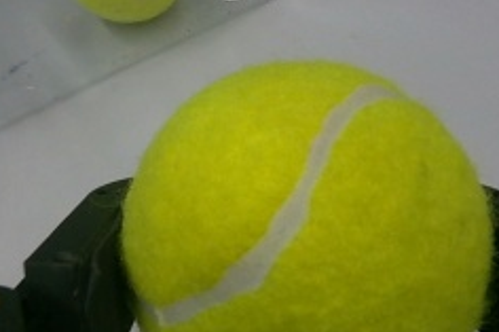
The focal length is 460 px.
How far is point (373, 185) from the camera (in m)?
0.061
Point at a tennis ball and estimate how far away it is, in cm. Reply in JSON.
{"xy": [307, 229], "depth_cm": 6.0}
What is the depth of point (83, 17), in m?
0.266
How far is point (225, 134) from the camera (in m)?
0.066
